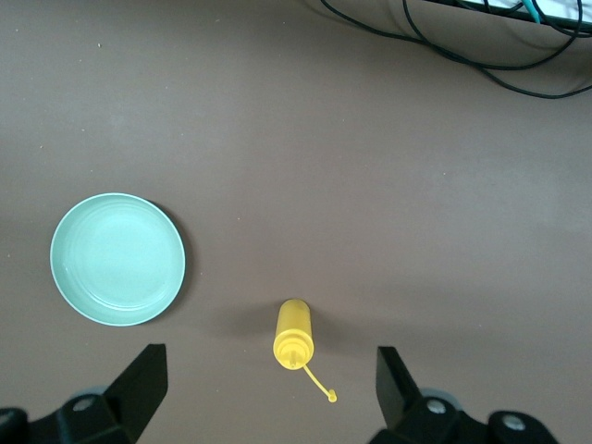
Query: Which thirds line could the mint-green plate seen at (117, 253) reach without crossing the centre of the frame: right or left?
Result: left
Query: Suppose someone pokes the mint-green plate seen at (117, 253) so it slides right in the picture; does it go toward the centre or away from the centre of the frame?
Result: toward the centre
